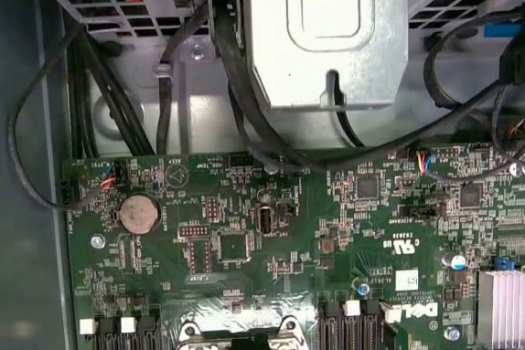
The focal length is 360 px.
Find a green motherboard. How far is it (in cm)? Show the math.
Position in the image: (217, 243)
Edges: (72, 283), (477, 283)
Apparent span = 477 − 72 = 405 px
Real span ≈ 22.6 cm
Depth = focal length × real span ÷ apparent span = 360 × 22.6 ÷ 405 = 20.1 cm
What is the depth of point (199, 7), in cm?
15.5
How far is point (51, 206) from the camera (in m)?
0.17
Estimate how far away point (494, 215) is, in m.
0.20
